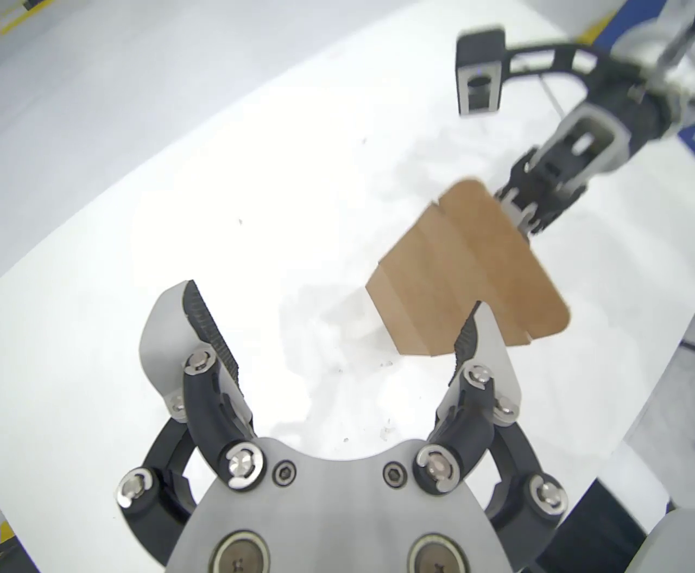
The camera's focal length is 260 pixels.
1. is the point at (271, 205) more distant from the lens than the point at (221, 431)
(A) Yes
(B) No
A
2. Tell me how far into the scene the point at (460, 31) sits, measured from the camera.
(A) 539 mm
(B) 361 mm
B
3. ok so the point at (615, 392) and the point at (322, 45), which one is further away from the camera in this shot
(A) the point at (615, 392)
(B) the point at (322, 45)
B
4. The point at (588, 325): more than 400 mm from the lens or not?
(A) Yes
(B) No
B
5. distance from camera to the point at (115, 526)?
(A) 433 mm
(B) 54 mm
(C) 108 mm
(D) 217 mm
D
